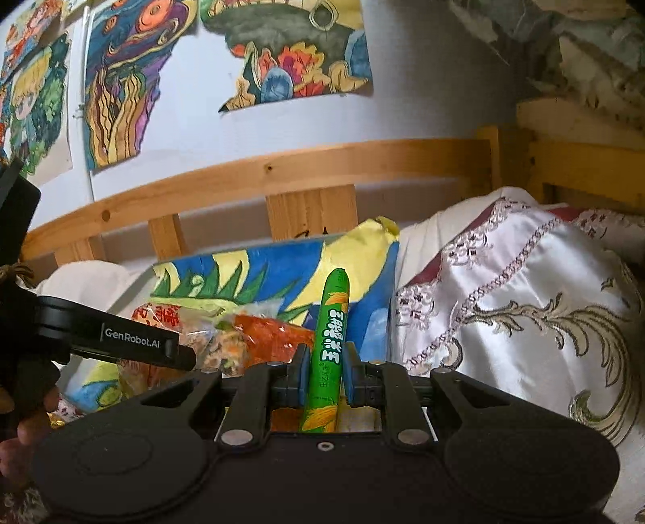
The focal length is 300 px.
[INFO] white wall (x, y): (185, 92)
